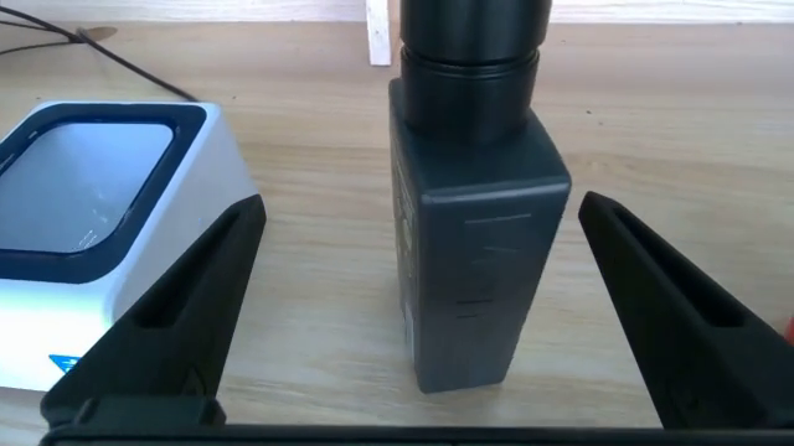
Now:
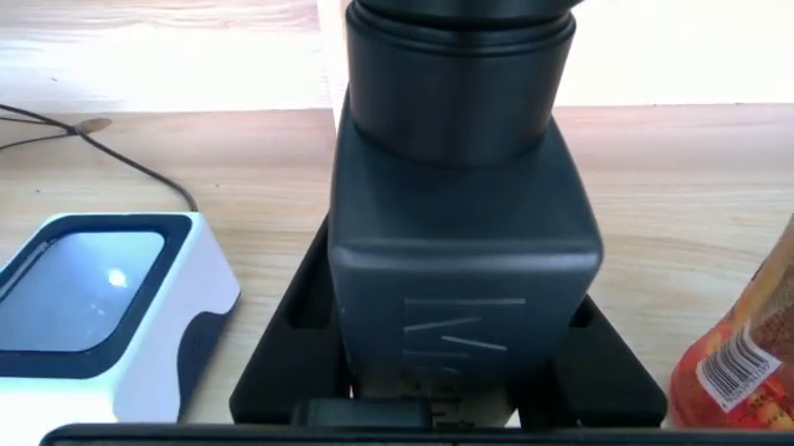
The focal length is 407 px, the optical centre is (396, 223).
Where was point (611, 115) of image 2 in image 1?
[688, 33]
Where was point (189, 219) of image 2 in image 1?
[202, 110]
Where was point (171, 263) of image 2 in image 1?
[181, 158]
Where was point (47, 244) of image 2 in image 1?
[36, 134]
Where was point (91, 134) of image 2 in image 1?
[97, 41]
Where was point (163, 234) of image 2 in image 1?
[171, 127]
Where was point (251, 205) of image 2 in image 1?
[272, 118]
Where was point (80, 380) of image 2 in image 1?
[74, 285]
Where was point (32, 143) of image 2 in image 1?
[34, 49]
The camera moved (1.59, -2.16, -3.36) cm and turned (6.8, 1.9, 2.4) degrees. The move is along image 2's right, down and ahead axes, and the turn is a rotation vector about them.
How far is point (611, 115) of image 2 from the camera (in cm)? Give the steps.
Same point in image 1: (688, 33)
Lens distortion: small
Without the rotation = (688, 33) rotated by (-6.8, -1.9, -2.4) degrees = (648, 82)
Parallax in x = 648 - 611 = 37 px
Pixels from centre = 648 - 396 = 252 px
Depth = (focal length * move right - pixels from centre * move ahead) / parallax = (407 * 1.59 - 252 * (-3.36)) / 37 = (647.13 - (-846.72)) / 37 = 1493.85 / 37 = 40.4 cm
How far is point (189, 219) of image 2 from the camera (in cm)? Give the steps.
Same point in image 1: (202, 110)
Lens distortion: small
Without the rotation = (202, 110) rotated by (-6.8, -1.9, -2.4) degrees = (187, 168)
Parallax in y = 168 - 219 = -51 px
Pixels from centre = 168 - 223 = -55 px
Depth = (focal length * move down - pixels from centre * move ahead) / parallax = (407 * (-2.16) - (-55) * (-3.36)) / (-51) = (-879.12 - 184.8) / (-51) = -1063.92 / (-51) = 20.9 cm
